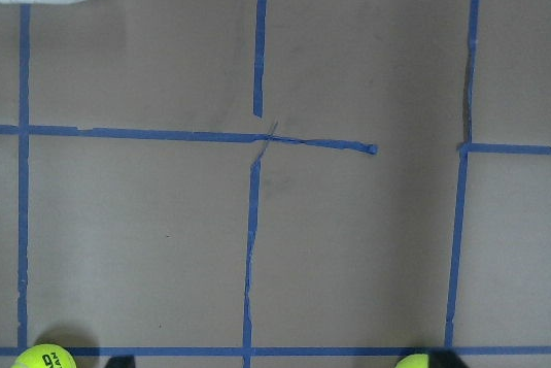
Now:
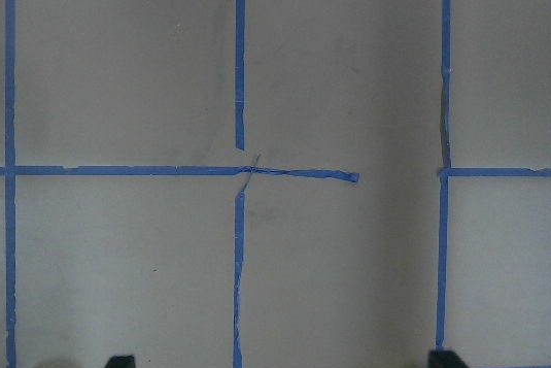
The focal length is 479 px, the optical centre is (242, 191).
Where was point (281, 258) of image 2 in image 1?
[295, 228]
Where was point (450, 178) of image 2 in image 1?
[470, 154]
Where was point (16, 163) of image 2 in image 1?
[30, 122]
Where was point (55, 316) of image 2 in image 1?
[66, 279]
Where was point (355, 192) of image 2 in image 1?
[373, 164]
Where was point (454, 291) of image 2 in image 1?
[468, 267]
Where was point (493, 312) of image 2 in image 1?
[506, 290]
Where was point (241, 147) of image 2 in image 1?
[258, 114]
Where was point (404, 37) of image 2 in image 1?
[430, 6]
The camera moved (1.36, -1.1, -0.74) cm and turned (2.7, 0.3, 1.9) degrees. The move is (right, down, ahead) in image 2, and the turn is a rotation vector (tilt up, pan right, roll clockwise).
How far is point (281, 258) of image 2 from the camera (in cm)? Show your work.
Match in image 1: (295, 228)
Lens distortion: small
Without the rotation = (295, 228) rotated by (-2.7, -0.3, -1.9) degrees = (294, 249)
Shift in x = 294 - 281 = 13 px
Pixels from centre = 294 - 242 = 52 px
Depth = (focal length × move right - pixels from centre × move ahead) / shift = (479 × 1.36 - 52 × (-0.74)) / 13 = (651.44 - (-38.48)) / 13 = 689.92 / 13 = 53.1 cm
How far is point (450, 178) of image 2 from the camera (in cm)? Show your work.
Match in image 1: (470, 154)
Lens distortion: small
Without the rotation = (470, 154) rotated by (-2.7, -0.3, -1.9) degrees = (465, 169)
Shift in x = 465 - 450 = 15 px
Pixels from centre = 465 - 242 = 223 px
Depth = (focal length × move right - pixels from centre × move ahead) / shift = (479 × 1.36 - 223 × (-0.74)) / 15 = (651.44 - (-165.02)) / 15 = 816.46 / 15 = 54.4 cm
